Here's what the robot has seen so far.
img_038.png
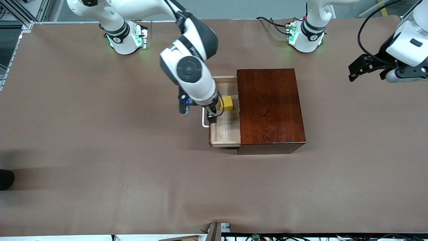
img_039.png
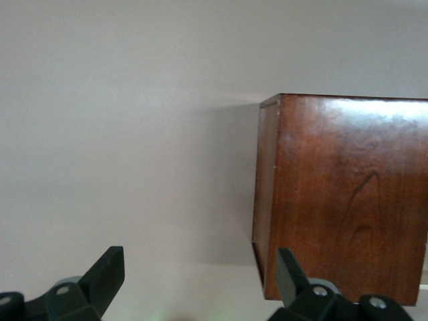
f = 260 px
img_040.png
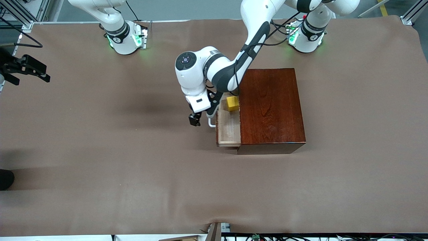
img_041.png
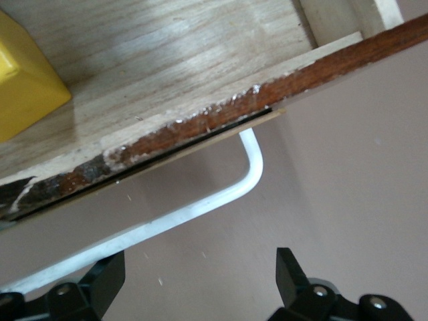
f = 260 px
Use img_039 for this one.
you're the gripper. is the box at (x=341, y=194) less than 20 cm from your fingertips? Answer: No
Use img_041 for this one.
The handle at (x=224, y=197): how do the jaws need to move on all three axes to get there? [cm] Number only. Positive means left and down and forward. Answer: -1.5, -4.4, -1.0
